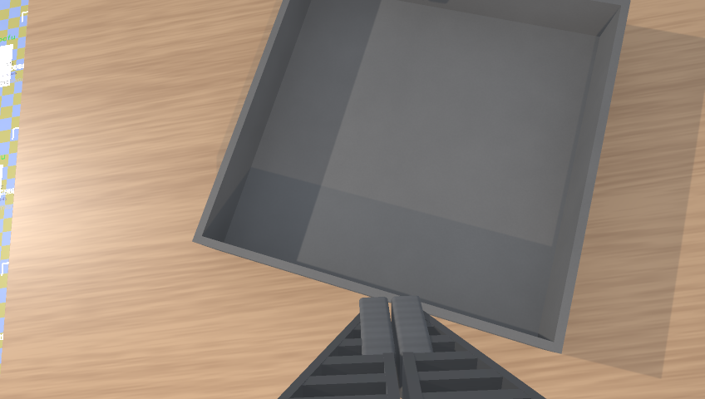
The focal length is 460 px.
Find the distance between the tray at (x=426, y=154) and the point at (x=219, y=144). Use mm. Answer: 117 millimeters
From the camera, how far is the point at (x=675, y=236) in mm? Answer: 220 millimeters
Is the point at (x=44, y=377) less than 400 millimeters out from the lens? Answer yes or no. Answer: Yes
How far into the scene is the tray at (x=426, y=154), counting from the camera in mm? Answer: 242 millimeters
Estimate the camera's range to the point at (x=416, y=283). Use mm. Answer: 226 millimeters
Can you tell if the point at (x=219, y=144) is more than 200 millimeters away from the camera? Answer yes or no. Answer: Yes
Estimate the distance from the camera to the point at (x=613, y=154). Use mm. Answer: 234 millimeters
